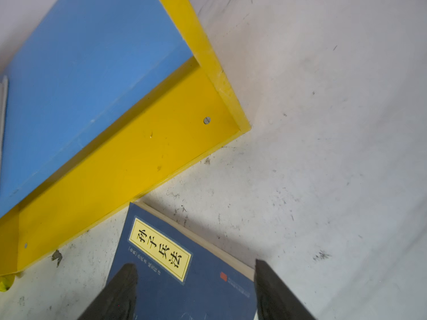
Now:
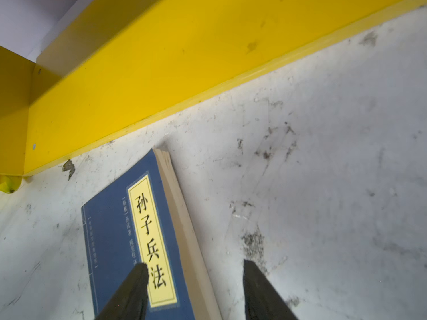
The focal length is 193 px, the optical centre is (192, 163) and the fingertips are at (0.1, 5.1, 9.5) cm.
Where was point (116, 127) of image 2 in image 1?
[93, 220]
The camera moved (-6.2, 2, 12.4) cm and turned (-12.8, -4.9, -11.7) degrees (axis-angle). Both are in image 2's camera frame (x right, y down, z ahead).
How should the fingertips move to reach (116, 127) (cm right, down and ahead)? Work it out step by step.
Match in image 1: (93, 220)
Lens distortion: small, but non-square pixels can throw off triangulation
Depth ≈ 21.1 cm
Right of the camera ≈ -8.3 cm
Down from the camera ≈ -3.6 cm
From the fingertips = (right, down, depth) - fingertips = (-8.3, -3.6, 21.1) - (0.1, 5.1, 9.5) = (-8.4, -8.7, 11.6) cm
Between the fingers? no
